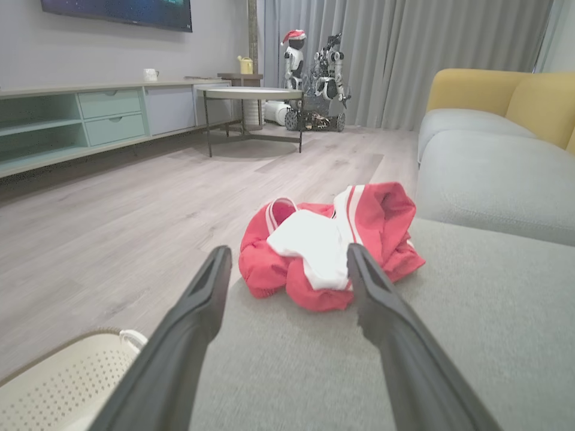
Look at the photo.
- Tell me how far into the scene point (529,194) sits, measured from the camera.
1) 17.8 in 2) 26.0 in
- 2) 26.0 in
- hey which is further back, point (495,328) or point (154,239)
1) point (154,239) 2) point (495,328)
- 1) point (154,239)
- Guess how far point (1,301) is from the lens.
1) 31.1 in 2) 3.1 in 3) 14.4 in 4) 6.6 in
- 1) 31.1 in
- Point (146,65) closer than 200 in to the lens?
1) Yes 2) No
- 1) Yes
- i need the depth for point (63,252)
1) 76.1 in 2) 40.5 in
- 2) 40.5 in
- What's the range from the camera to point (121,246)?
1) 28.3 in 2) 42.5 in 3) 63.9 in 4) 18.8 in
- 2) 42.5 in
